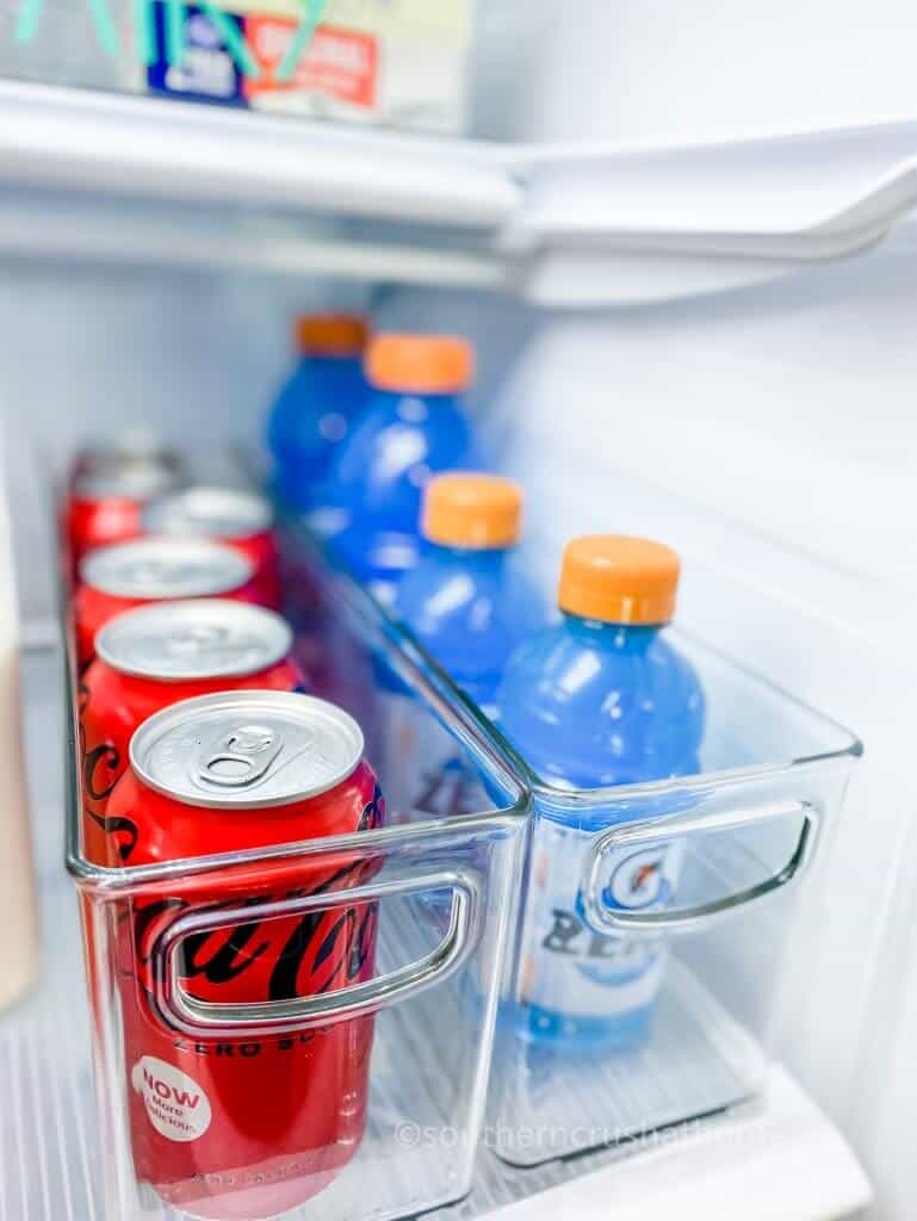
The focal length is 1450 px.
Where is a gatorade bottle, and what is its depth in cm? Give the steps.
Position in the image: (596, 744)
Endpoints: (581, 1048), (614, 535)
Size in the image = sqrt((614 - 581)**2 + (1048 - 535)**2) = 514 px
Real size ~ 15.4 cm
Depth = focal length * real size / size in the image = 1450 * 15.4 / 514 = 43.4 cm
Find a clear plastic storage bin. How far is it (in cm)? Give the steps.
Position in the image: (652, 956)
Endpoints: (559, 1157), (741, 668)
Size in the image = sqrt((741 - 559)**2 + (1157 - 668)**2) = 522 px
Real size ~ 15.8 cm
Depth = focal length * real size / size in the image = 1450 * 15.8 / 522 = 43.9 cm
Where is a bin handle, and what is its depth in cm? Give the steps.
Position in the image: (318, 1003)
Endpoints: (155, 1001), (479, 924)
Size in the image = sqrt((479 - 155)**2 + (1001 - 924)**2) = 333 px
Real size ~ 8.4 cm
Depth = focal length * real size / size in the image = 1450 * 8.4 / 333 = 36.6 cm
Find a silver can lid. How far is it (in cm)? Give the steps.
Position in the image: (246, 750)
Endpoints: (131, 755), (360, 743)
Size in the image = sqrt((360 - 131)**2 + (755 - 743)**2) = 229 px
Real size ~ 6.2 cm
Depth = focal length * real size / size in the image = 1450 * 6.2 / 229 = 39.3 cm
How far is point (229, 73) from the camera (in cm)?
51.5
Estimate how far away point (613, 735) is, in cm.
43.3
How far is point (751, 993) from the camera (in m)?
0.47
